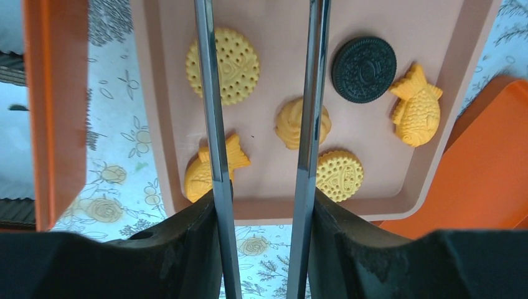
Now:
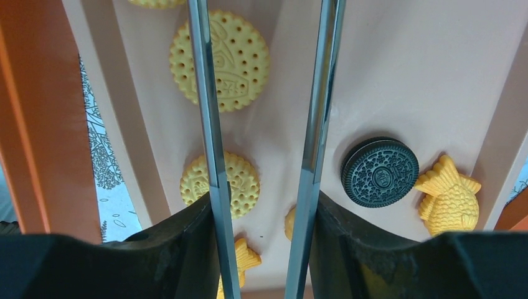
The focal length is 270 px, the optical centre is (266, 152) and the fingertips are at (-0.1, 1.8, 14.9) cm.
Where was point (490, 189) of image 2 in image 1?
[449, 95]
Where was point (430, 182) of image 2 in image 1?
[403, 85]
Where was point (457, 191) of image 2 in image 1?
[425, 95]
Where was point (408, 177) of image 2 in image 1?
[388, 73]
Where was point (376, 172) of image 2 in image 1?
[361, 65]
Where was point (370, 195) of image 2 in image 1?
[355, 89]
